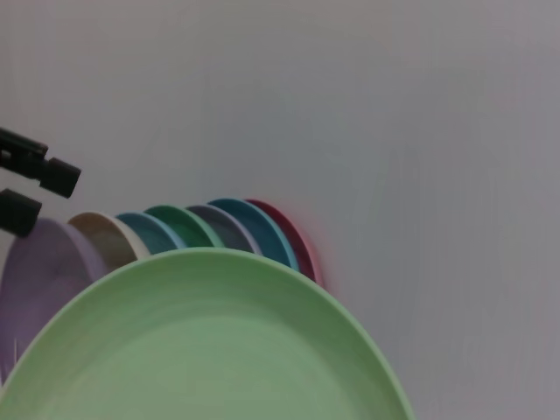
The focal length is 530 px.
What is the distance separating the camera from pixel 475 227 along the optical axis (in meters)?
0.426

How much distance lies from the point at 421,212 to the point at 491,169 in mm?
66

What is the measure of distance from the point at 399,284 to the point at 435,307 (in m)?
0.036

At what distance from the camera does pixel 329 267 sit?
50.1 cm

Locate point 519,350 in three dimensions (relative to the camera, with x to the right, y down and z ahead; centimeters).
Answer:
(17.8, 10.6, 40.8)

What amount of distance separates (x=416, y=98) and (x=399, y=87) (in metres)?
0.018

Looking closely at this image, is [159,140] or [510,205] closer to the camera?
[510,205]

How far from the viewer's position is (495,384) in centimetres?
41.3

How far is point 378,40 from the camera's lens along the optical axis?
0.467m

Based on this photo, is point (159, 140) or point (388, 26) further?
point (159, 140)

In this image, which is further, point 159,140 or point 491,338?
point 159,140

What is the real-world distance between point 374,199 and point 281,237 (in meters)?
0.091

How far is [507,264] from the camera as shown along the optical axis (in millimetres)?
413

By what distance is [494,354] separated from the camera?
16.43 inches

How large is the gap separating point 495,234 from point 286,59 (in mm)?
259

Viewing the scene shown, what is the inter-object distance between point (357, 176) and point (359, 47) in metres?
0.115

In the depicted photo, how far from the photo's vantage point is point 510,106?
41.1cm

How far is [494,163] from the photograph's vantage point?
41.7 cm

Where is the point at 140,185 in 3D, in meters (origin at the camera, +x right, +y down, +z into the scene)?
(-0.179, -0.031, 0.655)

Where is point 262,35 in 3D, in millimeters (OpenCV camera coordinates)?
(-24, -180, 544)

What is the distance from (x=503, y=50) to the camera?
41.2 centimetres
